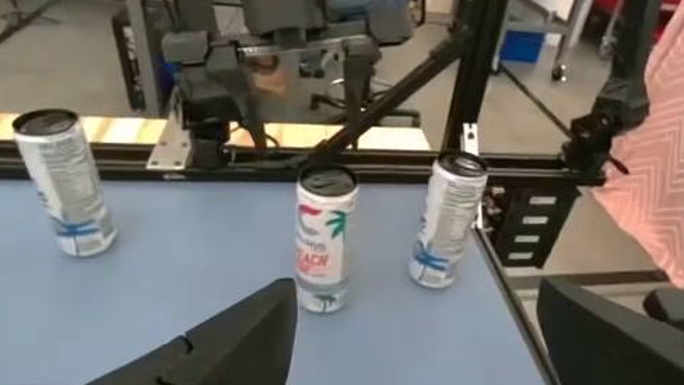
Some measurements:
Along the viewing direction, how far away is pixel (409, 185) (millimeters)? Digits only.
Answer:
757
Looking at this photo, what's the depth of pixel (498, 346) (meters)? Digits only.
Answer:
0.483
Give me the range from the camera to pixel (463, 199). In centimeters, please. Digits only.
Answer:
46.8
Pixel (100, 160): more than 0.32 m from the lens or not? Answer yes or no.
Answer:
yes
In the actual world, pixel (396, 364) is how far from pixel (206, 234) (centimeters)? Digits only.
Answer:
29.8
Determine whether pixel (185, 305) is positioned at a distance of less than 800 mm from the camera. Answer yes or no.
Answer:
yes
